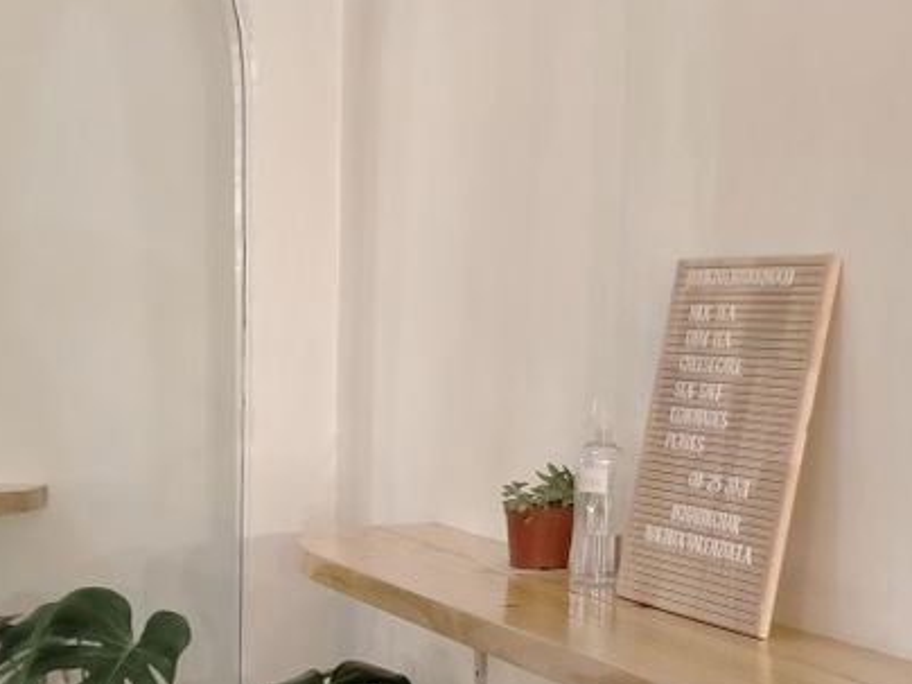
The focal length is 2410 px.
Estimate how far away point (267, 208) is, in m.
3.35
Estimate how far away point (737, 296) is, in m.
2.56
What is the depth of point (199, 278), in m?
3.40
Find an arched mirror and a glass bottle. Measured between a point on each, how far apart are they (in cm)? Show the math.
Arched mirror: at (23, 348), depth ≈ 324.0 cm
Glass bottle: at (594, 509), depth ≈ 264.7 cm
Offset across the image ≈ 79.6 cm
Depth offset = 324.0 - 264.7 = 59.3 cm
Distance = √(offset across the image² + depth offset²) = √(79.6² + 59.3²) = 99.3 cm
